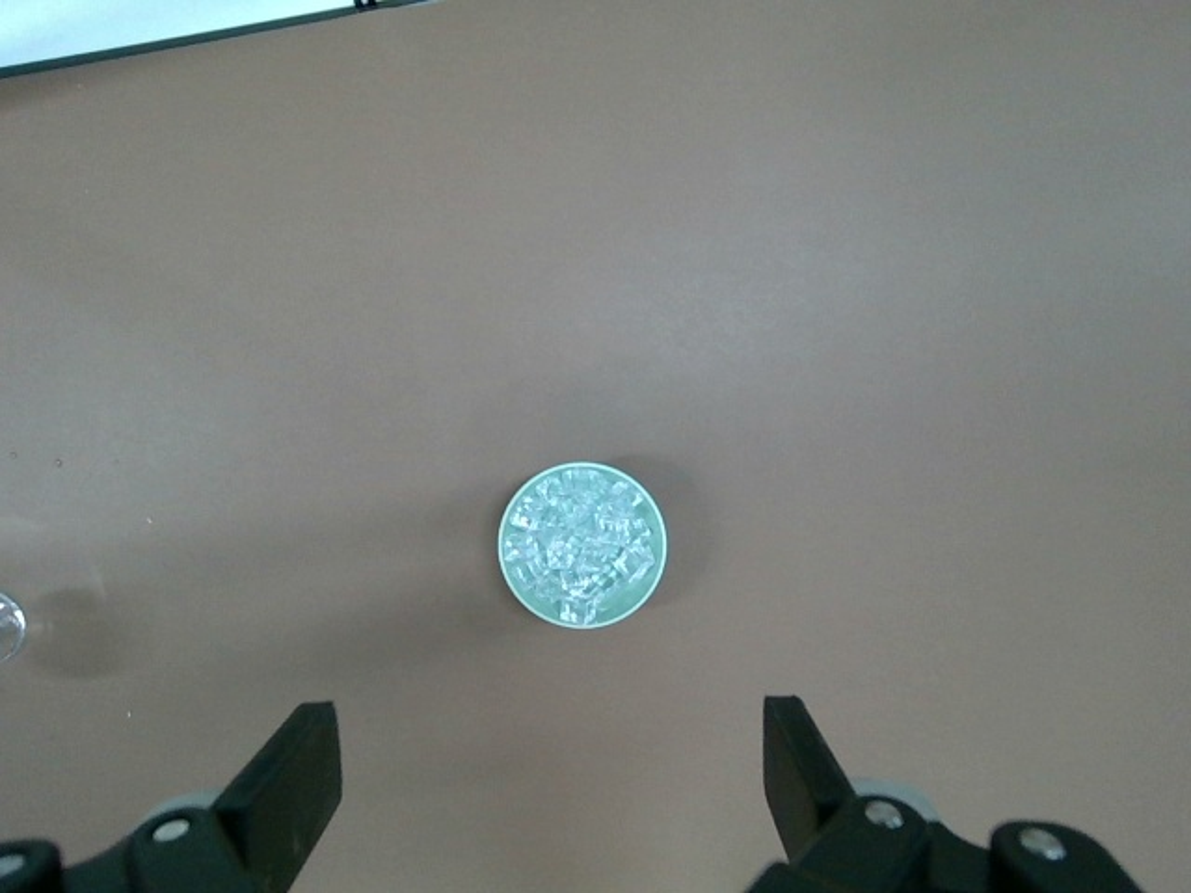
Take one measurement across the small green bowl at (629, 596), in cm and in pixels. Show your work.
True size ≈ 13.5 cm
Opposite edges: (522, 485), (641, 603)
Size in pixels = sqrt((641 - 522)^2 + (603 - 485)^2) = 168 px
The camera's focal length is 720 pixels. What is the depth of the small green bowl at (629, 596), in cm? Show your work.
Distance = focal length * true size / size in pixels = 720 * 13.5 / 168 = 57.9 cm
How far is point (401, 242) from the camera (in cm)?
60.8
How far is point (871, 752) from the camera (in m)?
0.634
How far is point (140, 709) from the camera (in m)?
0.644
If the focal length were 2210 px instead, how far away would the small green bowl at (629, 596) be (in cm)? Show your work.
Distance = focal length * true size / size in pixels = 2210 * 13.5 / 168 = 177.6 cm
